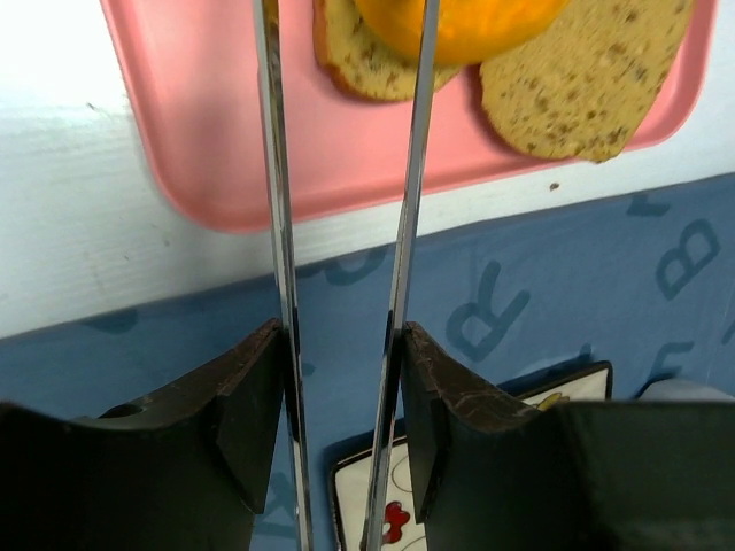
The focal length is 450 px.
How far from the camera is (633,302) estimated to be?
32.4 centimetres

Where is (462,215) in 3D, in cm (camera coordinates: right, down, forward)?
(5.7, -3.6, 24.8)

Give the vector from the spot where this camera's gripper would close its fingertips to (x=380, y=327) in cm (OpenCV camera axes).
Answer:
(1.8, 1.0, 10.3)

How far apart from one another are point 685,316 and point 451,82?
0.282m

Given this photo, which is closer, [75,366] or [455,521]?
[455,521]

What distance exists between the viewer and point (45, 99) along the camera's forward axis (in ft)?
0.543

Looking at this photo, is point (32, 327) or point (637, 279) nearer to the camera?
point (32, 327)

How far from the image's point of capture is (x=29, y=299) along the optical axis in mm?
186

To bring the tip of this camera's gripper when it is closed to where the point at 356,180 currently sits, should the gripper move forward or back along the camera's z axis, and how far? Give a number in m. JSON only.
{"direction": "forward", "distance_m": 0.069}

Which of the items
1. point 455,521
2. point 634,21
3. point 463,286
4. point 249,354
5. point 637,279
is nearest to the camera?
point 455,521

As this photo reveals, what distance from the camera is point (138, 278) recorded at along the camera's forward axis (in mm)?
199

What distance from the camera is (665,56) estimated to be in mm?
192

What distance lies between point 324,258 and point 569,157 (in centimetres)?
15.1

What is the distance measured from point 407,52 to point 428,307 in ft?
0.452

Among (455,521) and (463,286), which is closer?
(455,521)

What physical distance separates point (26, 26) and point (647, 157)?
0.326 m

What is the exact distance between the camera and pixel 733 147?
1.014 ft

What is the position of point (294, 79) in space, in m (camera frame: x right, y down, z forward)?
(-0.028, -0.086, 0.192)

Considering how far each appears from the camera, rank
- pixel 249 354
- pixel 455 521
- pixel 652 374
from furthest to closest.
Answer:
pixel 652 374, pixel 249 354, pixel 455 521

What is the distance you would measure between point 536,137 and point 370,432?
0.188 meters

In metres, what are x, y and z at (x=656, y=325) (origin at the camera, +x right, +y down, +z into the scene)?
(0.229, 0.035, 0.344)

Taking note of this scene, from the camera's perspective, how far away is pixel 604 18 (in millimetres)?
185

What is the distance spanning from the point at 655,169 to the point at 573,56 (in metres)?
0.139

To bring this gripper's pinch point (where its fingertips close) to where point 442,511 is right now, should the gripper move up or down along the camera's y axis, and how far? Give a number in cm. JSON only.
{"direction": "down", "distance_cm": 2.5}

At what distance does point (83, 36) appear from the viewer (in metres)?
0.163

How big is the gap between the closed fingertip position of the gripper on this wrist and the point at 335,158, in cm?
9.6

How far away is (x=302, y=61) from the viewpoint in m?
0.191
